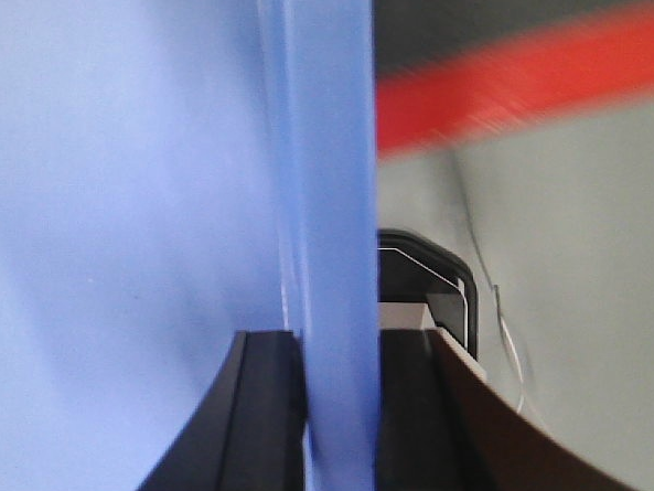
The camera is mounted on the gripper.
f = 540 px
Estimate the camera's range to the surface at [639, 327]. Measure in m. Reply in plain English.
Looks like 0.924 m.
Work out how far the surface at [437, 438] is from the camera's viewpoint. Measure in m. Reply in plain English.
The depth is 0.085 m.
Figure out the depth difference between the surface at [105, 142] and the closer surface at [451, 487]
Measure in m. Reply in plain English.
0.097 m.
